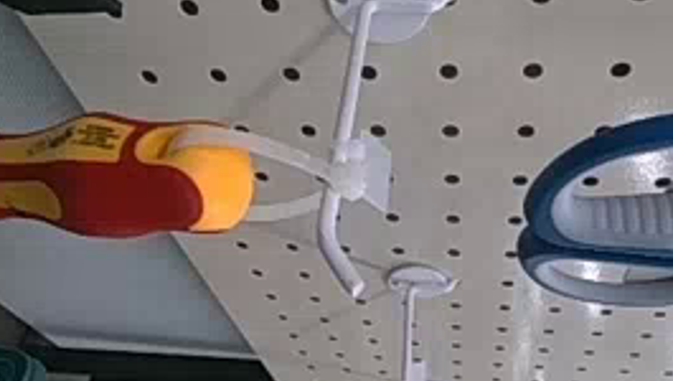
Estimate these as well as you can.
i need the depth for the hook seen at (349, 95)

about 14.7 cm

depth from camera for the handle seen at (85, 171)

about 13.0 cm

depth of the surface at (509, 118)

about 20.3 cm

